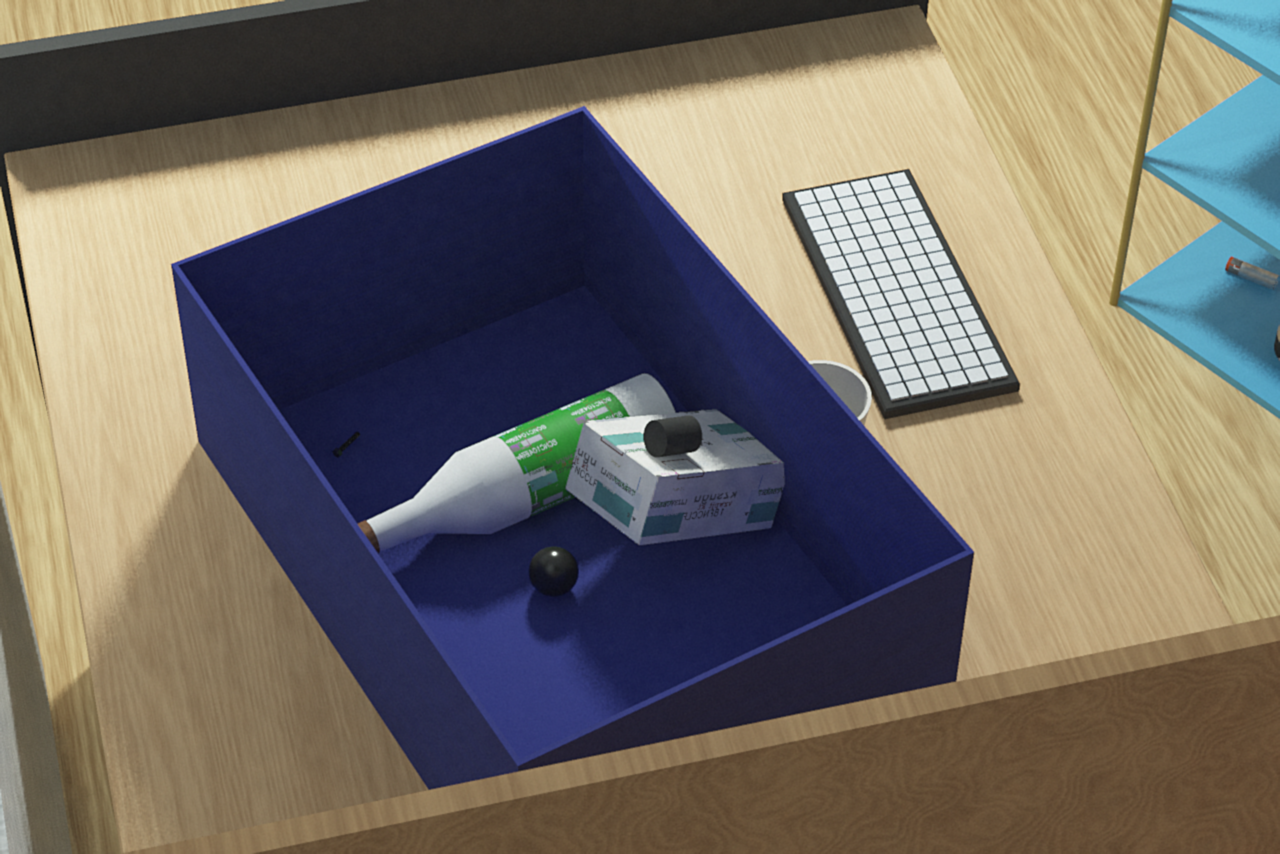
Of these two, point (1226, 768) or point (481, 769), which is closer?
point (1226, 768)

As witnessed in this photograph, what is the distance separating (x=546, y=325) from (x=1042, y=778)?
0.89 m

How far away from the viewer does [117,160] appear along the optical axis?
9.400 feet

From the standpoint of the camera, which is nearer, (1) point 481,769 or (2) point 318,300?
(1) point 481,769

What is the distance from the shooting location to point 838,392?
100.57 inches

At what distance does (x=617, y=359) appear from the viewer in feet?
8.80

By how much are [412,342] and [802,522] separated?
417 millimetres

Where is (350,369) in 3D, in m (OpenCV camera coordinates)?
(-0.262, -0.052, 2.650)

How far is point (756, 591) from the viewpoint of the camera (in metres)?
2.50

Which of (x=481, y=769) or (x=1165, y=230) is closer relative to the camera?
(x=481, y=769)

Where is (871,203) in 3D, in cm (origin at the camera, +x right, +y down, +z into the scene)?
(22.2, -21.4, 280.6)

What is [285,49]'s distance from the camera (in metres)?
2.87

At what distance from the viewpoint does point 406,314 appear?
2641mm

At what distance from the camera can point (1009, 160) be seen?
4.09 meters

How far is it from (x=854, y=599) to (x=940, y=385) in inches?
10.59

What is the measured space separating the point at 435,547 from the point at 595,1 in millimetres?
675

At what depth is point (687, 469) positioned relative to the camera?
7.951 feet

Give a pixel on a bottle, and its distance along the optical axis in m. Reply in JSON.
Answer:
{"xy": [511, 470], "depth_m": 2.492}

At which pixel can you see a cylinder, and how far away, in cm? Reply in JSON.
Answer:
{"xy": [672, 436], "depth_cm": 241.5}
